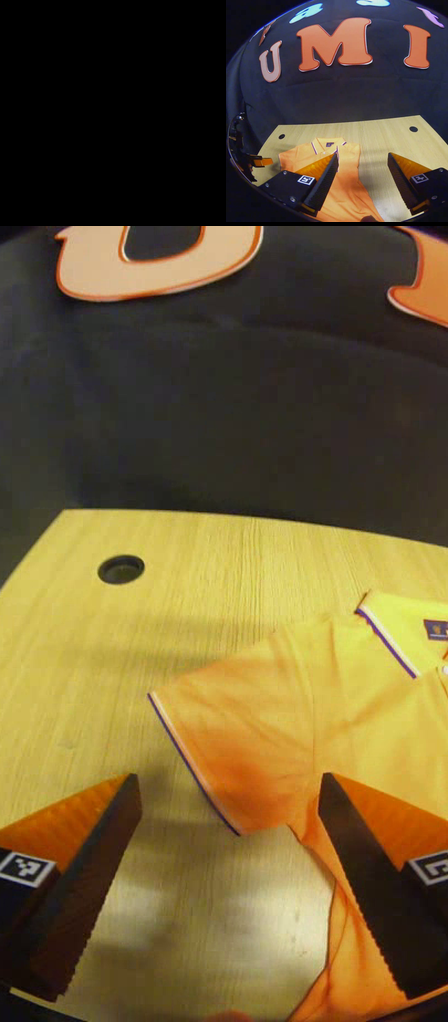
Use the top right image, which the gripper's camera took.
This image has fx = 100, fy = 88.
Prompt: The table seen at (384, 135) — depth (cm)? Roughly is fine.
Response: Approx. 43 centimetres.

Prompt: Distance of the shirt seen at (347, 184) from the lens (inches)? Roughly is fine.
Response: Approx. 10 inches.

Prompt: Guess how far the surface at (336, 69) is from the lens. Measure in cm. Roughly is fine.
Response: Approx. 41 centimetres.

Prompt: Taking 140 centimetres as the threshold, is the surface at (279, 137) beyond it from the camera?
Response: No.

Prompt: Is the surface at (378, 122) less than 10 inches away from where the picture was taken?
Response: No.

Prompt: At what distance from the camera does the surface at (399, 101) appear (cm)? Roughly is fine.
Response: Approx. 46 centimetres.

